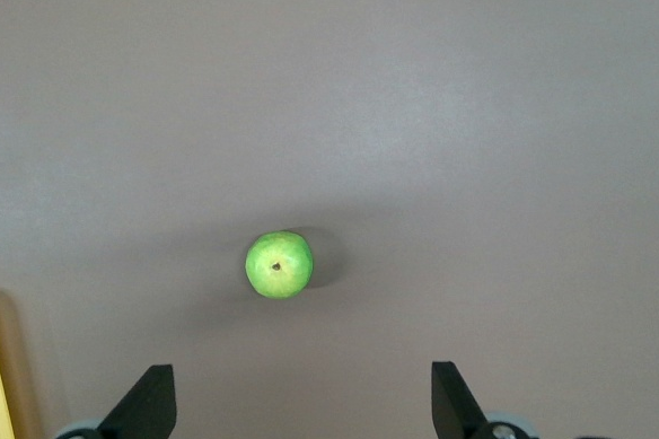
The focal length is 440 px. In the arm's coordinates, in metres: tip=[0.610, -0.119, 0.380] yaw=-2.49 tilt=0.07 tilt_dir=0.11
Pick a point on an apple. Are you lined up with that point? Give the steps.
Apple: pixel (280, 263)
Going straight down, the gripper lands at: (338, 234)
Error right in the image ≈ -0.062 m
Error up in the image ≈ -0.024 m
Image right, in the arm's axes = (cos(yaw), sin(yaw)) = (cos(-2.49), sin(-2.49)) = (-0.795, -0.606)
Image up, in the arm's axes = (-sin(yaw), cos(yaw)) = (0.606, -0.795)
Move = error right · image right + error up · image up = -0.062 · (-0.795, -0.606) + (-0.024) · (0.606, -0.795) = (0.035, 0.057) m
Goal = tip + move = (0.610, -0.119) + (0.035, 0.057) = (0.645, -0.062) m
Length of the move = √(0.035² + 0.057²) = 0.067 m
Lined up (within 0.02 m)? 0.067 ≥ 0.02, so no
